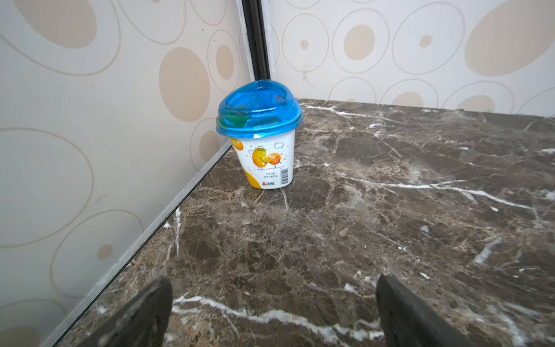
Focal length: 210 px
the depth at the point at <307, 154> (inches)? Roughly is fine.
13
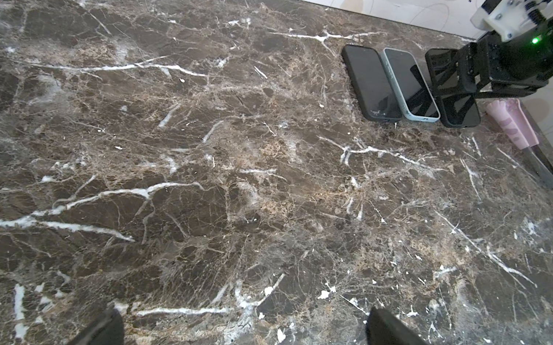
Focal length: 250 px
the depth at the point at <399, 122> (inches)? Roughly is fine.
18
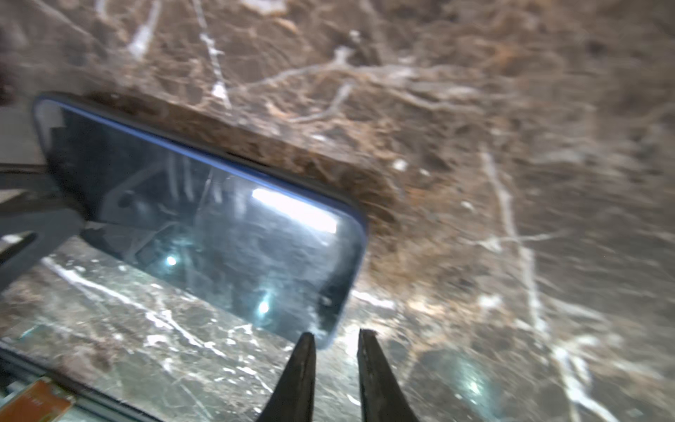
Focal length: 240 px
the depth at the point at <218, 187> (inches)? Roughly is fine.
4
